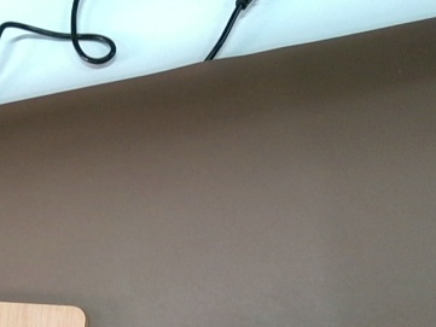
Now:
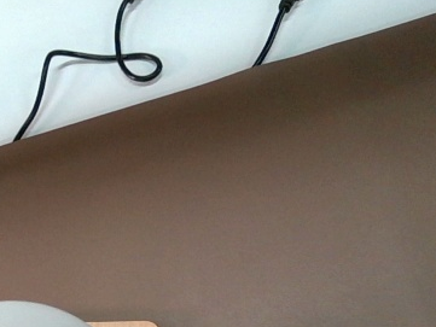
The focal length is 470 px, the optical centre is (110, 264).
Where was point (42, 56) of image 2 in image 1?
out of view
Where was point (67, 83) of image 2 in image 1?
[19, 58]
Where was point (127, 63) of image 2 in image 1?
[81, 43]
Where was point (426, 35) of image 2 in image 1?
[371, 49]
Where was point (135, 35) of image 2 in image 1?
[93, 15]
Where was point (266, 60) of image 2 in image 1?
[218, 56]
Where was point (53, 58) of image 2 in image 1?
[6, 30]
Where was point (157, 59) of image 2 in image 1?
[112, 43]
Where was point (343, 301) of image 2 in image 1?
[265, 301]
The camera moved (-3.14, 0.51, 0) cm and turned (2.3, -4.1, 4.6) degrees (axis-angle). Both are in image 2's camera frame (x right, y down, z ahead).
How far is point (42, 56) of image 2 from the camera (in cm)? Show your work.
In image 1: out of view, so can't triangulate
Estimated depth ≈ 54.1 cm
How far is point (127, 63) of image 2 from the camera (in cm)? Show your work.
In image 1: (81, 43)
Lens distortion: small
Corrected for the turn = (81, 43) rotated by (-2.3, 4.1, -4.6) degrees = (98, 68)
Disparity in x = 98 − 127 = -29 px
Pixels from centre = 98 − 110 = -12 px
Depth = (focal length × move right − pixels from centre × move ahead) / disparity = (470 × (-3.14) − (-12) × 0) / (-29) = (-1475.8 − 0) / (-29) = -1475.8 / (-29) = 50.9 cm
